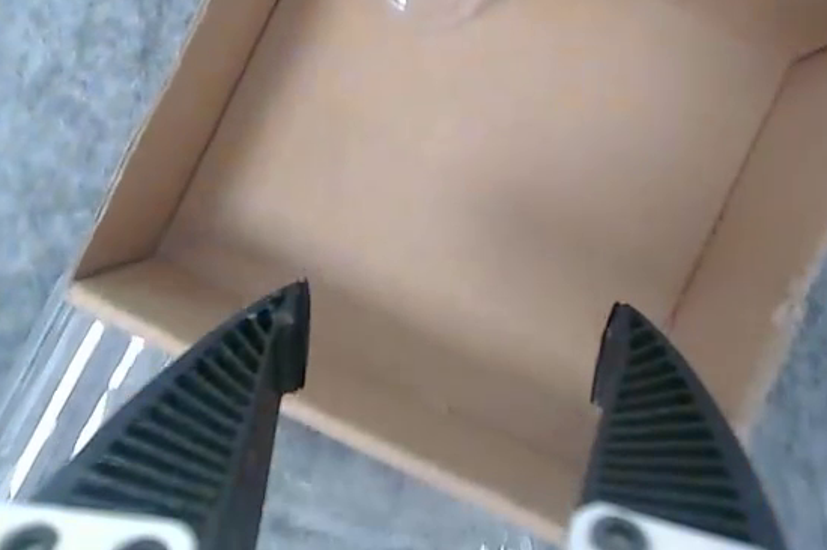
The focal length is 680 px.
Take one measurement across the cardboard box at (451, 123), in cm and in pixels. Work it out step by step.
Physical span ≈ 17.6 cm
Edges: (204, 7), (802, 289)
Span in the image = sqrt((802 - 204)^2 + (289 - 7)^2) = 661 px
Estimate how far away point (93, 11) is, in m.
0.234
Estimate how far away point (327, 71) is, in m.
0.224
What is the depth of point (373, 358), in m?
0.216
